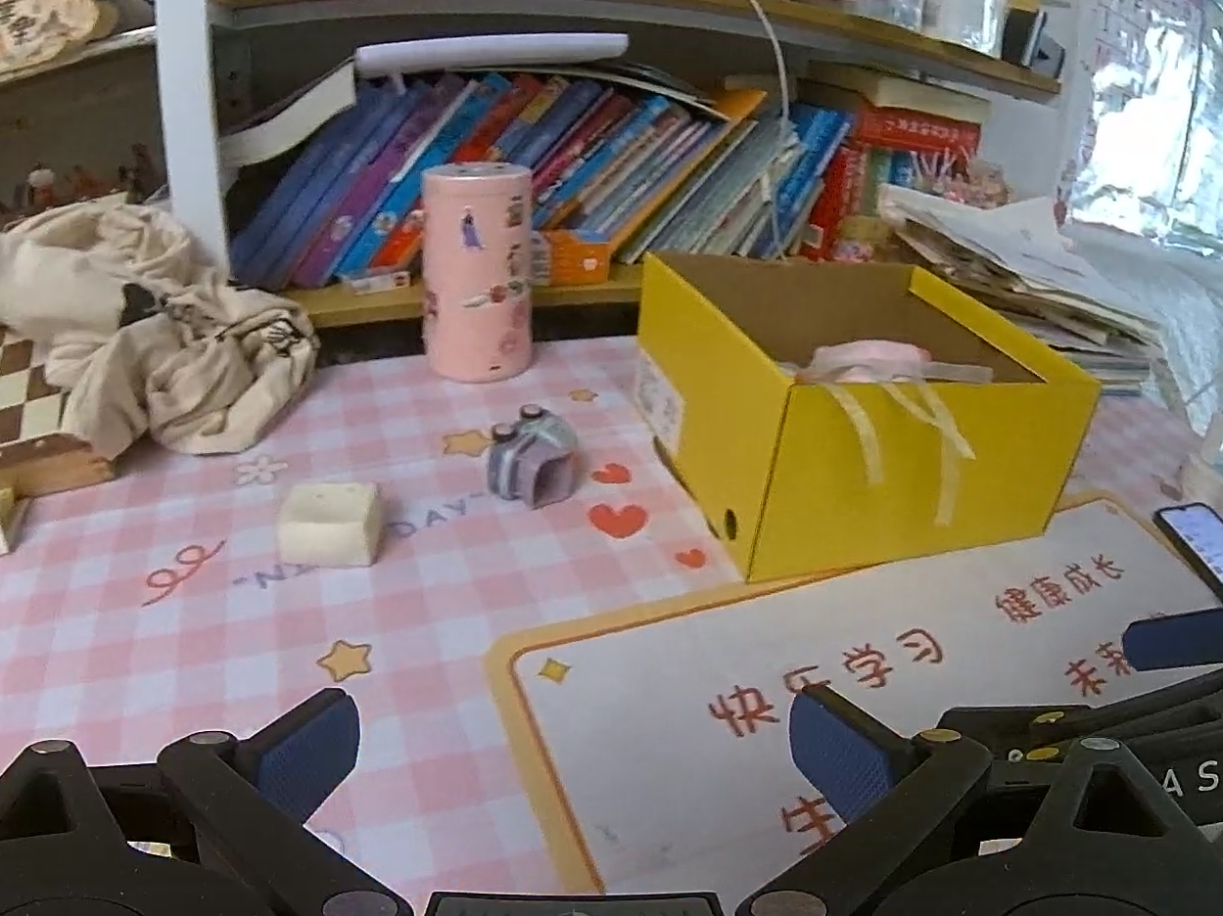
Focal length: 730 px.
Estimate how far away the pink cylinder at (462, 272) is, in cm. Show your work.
True size: about 8.5 cm
Opposite edges: (422, 273), (533, 272)
Size in the image = sqrt((533 - 422)^2 + (273 - 272)^2) = 111 px
Depth = focal length * true size / size in the image = 730 * 8.5 / 111 = 55.9 cm
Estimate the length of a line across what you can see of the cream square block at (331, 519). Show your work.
True size: about 4.8 cm
Opposite edges: (331, 482), (331, 568)
Size in the image = 568 - 482 = 86 px
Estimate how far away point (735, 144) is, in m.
0.673
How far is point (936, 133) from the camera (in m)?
0.734
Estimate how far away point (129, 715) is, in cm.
28.8
